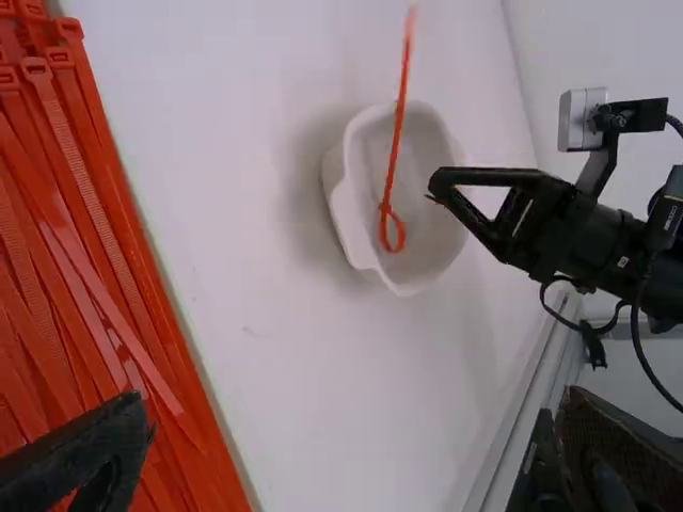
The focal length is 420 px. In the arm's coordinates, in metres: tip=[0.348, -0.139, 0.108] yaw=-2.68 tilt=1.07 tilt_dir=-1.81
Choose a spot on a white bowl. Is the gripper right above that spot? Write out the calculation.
White bowl: at (352, 191)
Going straight down, the gripper lands at: (109, 395)
Gap right in the picture ≈ 0.116 m
Gap up in the picture ≈ 0.126 m
Picture right, in the arm's axes = (cos(yaw), sin(yaw)) = (cos(-2.68), sin(-2.68)) = (-0.895, -0.445)
Picture up, in the arm's axes = (-sin(yaw), cos(yaw)) = (0.445, -0.895)
Move = gap right × picture right + gap up × picture up = 0.116 × (-0.895, -0.445) + 0.126 × (0.445, -0.895) = (-0.048, -0.164) m
Target = tip + move = (0.348, -0.139) + (-0.048, -0.164) = (0.300, -0.303) m
Length of the move = √((-0.048)² + (-0.164)²) = 0.171 m
Lined up (within 0.02 m)? 0.171 ≥ 0.02, so no
